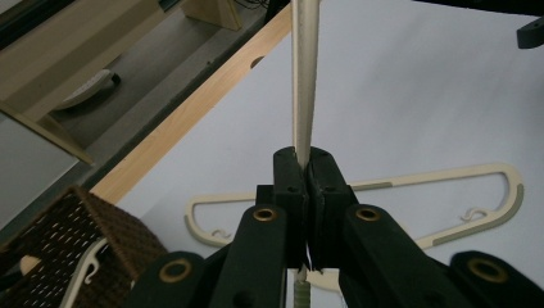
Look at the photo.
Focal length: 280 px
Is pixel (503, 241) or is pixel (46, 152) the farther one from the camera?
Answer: Pixel (46, 152)
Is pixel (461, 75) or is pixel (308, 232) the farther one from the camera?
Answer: Pixel (461, 75)
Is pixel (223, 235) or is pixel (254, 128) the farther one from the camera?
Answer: Pixel (254, 128)
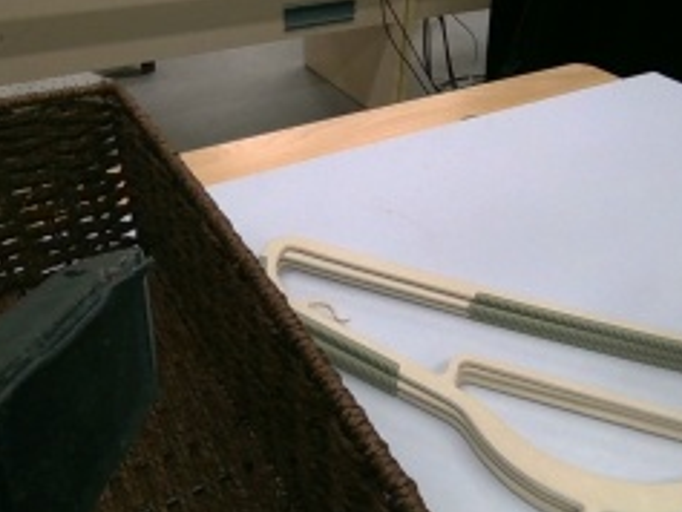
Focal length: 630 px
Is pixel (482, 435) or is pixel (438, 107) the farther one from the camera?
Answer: Pixel (438, 107)
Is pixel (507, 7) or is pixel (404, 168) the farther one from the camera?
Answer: Pixel (507, 7)
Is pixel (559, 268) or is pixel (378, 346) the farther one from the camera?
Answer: Pixel (559, 268)
